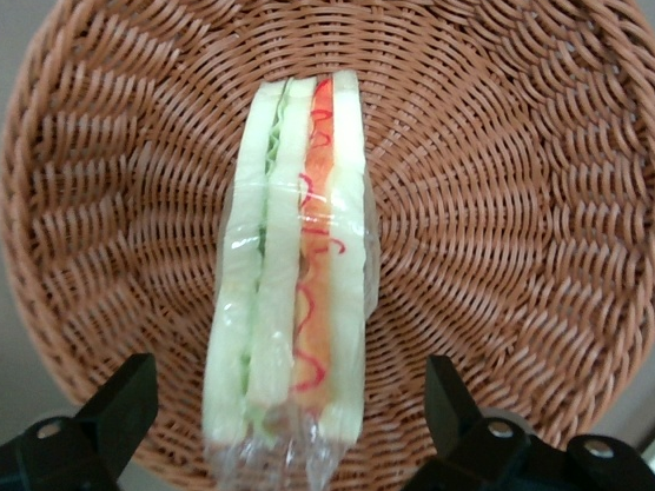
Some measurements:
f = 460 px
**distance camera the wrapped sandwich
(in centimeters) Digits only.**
14

